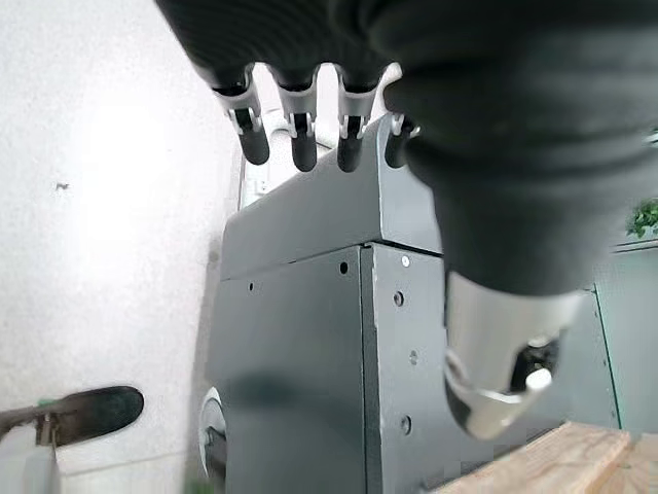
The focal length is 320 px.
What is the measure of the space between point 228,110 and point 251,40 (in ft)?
0.21

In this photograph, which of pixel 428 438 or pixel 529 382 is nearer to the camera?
pixel 529 382

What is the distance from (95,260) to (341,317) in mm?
448

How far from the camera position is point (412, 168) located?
0.07 m

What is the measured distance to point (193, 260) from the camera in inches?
23.60

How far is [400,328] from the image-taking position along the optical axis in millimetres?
264

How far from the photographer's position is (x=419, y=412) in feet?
0.85

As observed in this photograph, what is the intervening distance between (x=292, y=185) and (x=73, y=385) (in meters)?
0.42

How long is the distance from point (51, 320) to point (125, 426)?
0.19 metres

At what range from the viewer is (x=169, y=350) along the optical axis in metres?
0.54

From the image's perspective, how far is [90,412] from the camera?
1.435 feet

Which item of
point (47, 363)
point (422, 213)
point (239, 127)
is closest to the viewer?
point (239, 127)

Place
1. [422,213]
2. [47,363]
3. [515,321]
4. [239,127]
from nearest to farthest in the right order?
[515,321] → [239,127] → [422,213] → [47,363]

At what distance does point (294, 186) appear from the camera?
0.40m

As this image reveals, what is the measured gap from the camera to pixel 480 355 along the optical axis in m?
0.08

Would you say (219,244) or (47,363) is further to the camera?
(219,244)

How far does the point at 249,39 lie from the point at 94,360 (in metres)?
0.56

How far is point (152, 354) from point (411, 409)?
454 mm

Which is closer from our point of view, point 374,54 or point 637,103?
point 637,103

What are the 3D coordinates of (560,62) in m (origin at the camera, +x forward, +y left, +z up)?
(0.043, -0.030, 0.028)

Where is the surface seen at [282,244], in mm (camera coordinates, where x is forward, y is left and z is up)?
(390, 67, 26)

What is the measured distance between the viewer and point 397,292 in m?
0.27

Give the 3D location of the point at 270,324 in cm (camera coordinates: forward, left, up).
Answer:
(37.8, 7.8, -6.9)
